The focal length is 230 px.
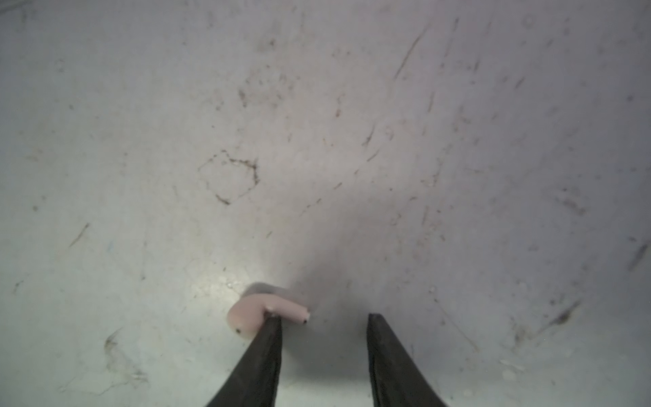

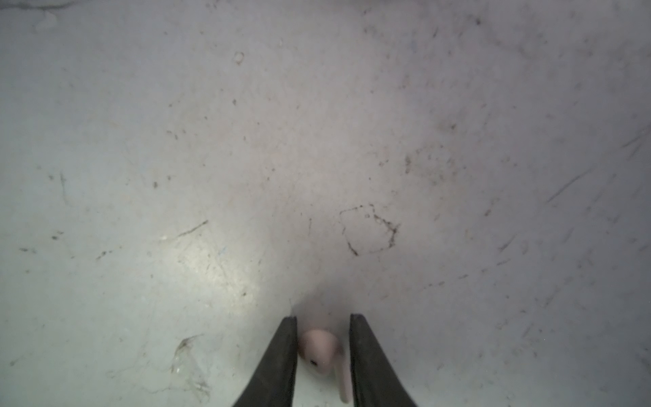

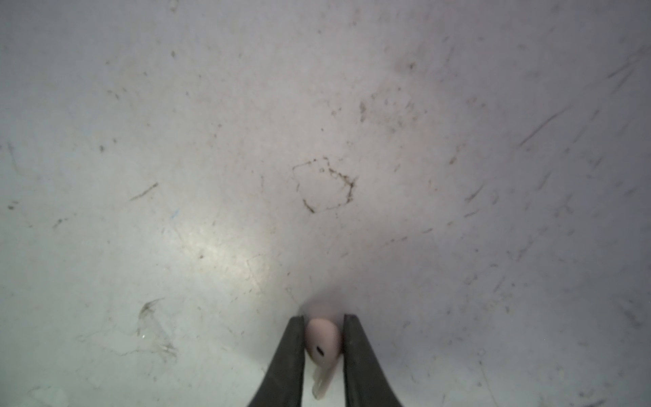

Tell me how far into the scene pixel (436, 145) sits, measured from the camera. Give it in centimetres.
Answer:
Roughly 8.8 centimeters
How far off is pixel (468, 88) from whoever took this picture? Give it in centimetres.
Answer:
Roughly 8.5 centimeters
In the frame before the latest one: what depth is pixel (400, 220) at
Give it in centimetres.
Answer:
Roughly 9.6 centimeters
